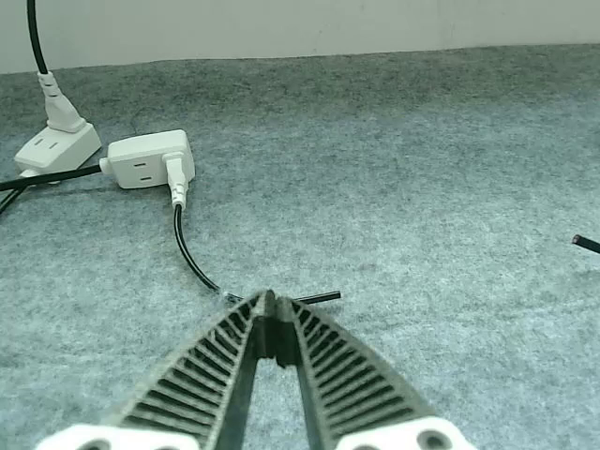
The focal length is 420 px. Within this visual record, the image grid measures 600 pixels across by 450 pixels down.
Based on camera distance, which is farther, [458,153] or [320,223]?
[458,153]

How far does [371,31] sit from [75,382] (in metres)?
0.371

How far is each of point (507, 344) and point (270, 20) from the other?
0.329 meters

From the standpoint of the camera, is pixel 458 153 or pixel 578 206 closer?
pixel 578 206

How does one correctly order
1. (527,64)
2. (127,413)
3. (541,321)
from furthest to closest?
1. (527,64)
2. (541,321)
3. (127,413)

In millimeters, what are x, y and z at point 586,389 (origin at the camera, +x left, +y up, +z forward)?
(-123, -73, 188)

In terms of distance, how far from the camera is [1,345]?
0.202 meters

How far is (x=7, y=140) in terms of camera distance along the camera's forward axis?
31.6 centimetres

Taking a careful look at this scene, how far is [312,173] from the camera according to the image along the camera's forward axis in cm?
29.2

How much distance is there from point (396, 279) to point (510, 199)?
0.105 metres

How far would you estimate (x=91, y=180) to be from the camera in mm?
285

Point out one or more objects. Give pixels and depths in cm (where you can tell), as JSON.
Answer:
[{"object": "upright plug", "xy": [52, 102], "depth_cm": 27.8}, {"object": "black plug cord", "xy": [189, 259]}, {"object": "angled plug", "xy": [179, 177], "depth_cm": 25.9}]

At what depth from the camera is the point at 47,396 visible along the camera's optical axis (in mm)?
187

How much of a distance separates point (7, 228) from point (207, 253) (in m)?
0.125

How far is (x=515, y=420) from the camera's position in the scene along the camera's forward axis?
0.589ft

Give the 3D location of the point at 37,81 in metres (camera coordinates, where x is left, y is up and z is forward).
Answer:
(0.240, 0.128, 0.372)

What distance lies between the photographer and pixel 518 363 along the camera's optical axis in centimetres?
19.7

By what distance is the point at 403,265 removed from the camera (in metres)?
0.236
